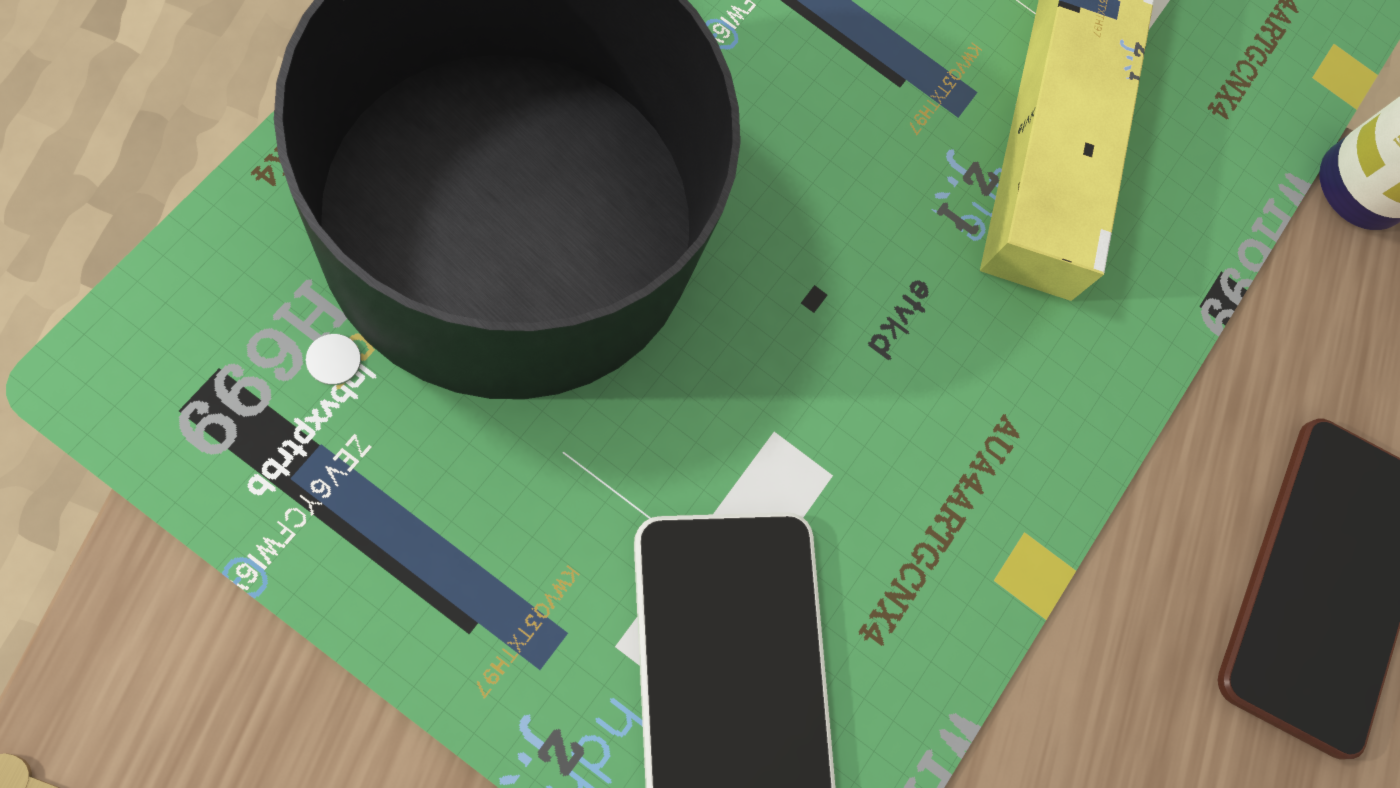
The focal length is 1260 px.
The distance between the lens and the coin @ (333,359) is 20.6 inches.
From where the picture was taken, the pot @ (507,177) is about 21.9 inches away.
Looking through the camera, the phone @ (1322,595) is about 22.1 inches away.
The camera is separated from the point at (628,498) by 20.8 inches.
